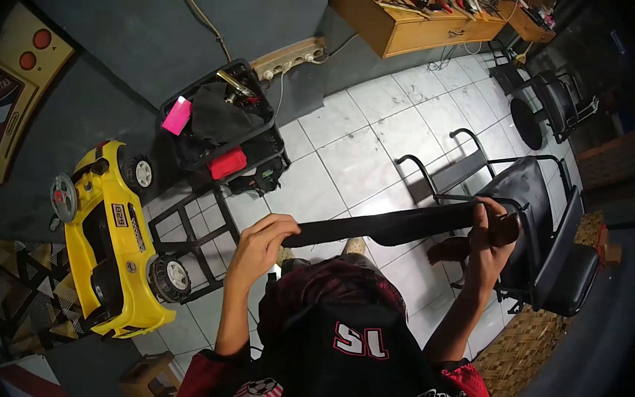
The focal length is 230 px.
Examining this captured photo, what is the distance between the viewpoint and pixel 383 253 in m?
1.27

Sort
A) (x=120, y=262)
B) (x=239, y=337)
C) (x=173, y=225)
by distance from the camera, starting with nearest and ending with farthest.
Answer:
(x=239, y=337), (x=120, y=262), (x=173, y=225)

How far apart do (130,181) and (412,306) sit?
155.8cm

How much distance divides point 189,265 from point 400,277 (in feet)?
4.42

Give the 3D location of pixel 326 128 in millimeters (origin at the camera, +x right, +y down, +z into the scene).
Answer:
(55, -429, 1363)

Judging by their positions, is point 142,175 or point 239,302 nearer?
point 239,302

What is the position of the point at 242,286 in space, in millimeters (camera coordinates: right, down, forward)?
(-111, 132, 313)

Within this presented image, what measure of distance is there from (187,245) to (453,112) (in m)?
2.00

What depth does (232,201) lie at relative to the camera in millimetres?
1274

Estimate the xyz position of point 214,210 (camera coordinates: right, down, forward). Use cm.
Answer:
(-62.1, 7.0, 128.7)

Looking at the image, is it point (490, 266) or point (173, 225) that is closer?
point (490, 266)

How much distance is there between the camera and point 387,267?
50.47 inches

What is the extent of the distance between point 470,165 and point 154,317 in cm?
159.6

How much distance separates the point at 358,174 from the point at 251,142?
0.63 metres

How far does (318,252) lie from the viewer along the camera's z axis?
1267 millimetres

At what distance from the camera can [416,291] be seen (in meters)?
1.25

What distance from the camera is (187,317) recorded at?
1200mm

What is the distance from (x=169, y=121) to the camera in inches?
24.04

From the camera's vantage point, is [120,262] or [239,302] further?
[120,262]

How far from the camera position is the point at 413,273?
1266 mm

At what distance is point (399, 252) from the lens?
4.180 feet

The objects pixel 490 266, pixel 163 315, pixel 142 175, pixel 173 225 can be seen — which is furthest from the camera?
pixel 173 225

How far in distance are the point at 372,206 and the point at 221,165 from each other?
81.8 cm
